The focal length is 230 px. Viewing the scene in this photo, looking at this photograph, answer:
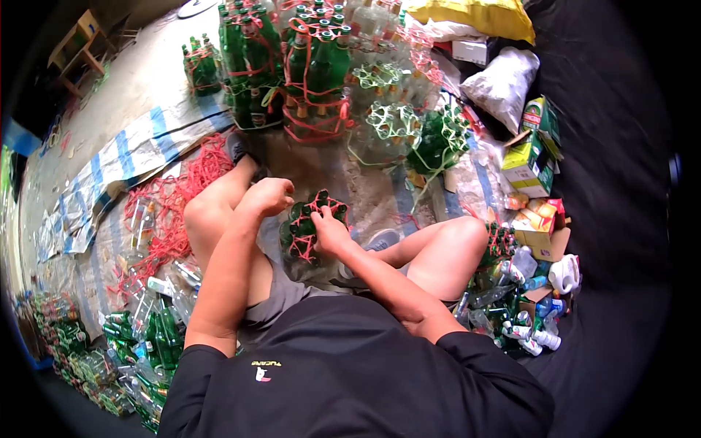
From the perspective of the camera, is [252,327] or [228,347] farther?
[252,327]

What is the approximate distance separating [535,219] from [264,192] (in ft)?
3.982

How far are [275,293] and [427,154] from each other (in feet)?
2.530

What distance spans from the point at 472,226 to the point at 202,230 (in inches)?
22.60

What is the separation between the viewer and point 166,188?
79.3 centimetres

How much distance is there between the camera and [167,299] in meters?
0.715

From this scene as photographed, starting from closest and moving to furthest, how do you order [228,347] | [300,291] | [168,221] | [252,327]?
1. [228,347]
2. [252,327]
3. [300,291]
4. [168,221]

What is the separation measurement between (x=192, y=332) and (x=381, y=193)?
0.832m

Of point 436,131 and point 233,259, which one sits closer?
point 233,259

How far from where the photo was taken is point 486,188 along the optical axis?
1.027 meters

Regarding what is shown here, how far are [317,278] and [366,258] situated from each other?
1.409 ft

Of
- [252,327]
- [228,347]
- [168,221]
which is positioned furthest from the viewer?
[168,221]

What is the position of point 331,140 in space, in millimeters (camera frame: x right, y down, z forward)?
(-39, -289, 905)

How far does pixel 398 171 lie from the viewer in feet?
3.109

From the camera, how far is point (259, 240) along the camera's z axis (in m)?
0.832

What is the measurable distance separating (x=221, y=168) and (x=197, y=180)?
0.385 ft

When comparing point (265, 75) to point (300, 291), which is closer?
point (300, 291)

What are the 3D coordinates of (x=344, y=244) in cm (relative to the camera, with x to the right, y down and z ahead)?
(0.8, 8.0, 52.5)

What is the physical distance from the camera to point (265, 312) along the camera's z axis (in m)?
0.402

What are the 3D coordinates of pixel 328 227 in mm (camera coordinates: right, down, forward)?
(-31, 44, 572)

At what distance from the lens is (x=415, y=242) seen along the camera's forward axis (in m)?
0.584

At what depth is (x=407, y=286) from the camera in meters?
0.407

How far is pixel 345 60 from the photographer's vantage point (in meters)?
0.540
